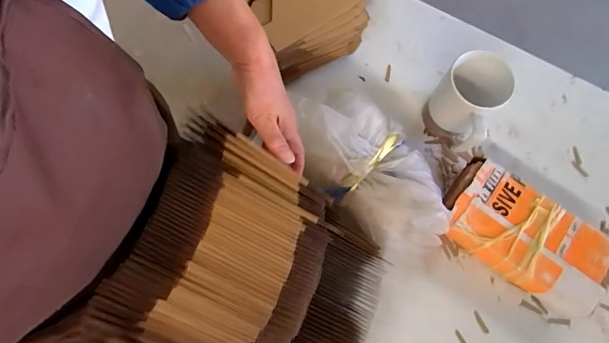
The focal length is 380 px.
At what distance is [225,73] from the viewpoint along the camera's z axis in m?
1.628

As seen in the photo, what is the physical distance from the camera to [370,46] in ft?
2.153

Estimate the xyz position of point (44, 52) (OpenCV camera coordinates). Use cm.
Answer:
(-12.5, -5.7, 18.2)

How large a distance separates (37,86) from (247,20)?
0.234m

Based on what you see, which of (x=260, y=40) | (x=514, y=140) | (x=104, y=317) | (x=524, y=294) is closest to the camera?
(x=104, y=317)

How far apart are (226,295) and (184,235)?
0.070 m

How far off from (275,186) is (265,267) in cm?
7.8

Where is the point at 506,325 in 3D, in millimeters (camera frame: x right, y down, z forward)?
(288, 220, 543)

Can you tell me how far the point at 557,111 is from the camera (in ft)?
2.085

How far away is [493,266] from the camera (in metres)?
0.548

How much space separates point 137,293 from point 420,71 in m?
0.547

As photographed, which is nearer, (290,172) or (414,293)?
(290,172)

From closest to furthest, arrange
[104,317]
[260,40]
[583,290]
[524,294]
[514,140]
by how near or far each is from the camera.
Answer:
[104,317] → [260,40] → [583,290] → [524,294] → [514,140]

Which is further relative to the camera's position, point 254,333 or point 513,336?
point 513,336

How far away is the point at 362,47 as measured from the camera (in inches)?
25.69

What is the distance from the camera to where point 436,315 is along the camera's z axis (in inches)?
21.60

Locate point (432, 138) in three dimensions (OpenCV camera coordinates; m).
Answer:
(0.209, -0.054, 0.616)

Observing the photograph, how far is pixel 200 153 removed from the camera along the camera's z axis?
0.376m

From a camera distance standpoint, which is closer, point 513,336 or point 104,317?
point 104,317

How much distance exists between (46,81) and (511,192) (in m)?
0.560

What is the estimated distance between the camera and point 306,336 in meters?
0.432

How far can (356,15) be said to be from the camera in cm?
58.1

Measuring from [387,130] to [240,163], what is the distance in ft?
0.777
